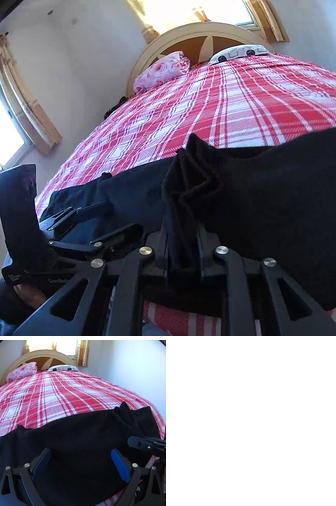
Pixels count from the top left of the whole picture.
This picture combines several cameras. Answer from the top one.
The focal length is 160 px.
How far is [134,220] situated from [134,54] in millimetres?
2078

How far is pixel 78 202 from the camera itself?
277mm

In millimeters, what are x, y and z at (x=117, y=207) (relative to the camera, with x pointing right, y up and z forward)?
(-68, -51, 199)

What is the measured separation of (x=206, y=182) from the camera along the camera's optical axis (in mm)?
114

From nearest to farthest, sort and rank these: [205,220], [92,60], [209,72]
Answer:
1. [205,220]
2. [209,72]
3. [92,60]

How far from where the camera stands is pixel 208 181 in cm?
11.4

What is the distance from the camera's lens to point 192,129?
0.257m

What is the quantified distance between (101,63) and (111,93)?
48.5 centimetres

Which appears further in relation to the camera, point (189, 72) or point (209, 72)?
point (189, 72)

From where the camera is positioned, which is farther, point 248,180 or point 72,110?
point 72,110

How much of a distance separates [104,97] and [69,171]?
188.9 cm

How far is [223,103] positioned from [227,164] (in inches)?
10.41

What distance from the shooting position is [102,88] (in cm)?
194.6

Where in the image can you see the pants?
(294,196)

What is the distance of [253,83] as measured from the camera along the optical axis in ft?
1.316

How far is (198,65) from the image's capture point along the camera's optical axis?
1.387 meters

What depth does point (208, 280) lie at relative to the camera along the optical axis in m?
0.057

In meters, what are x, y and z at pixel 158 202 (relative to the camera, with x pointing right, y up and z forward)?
(-0.010, -0.036, 0.162)
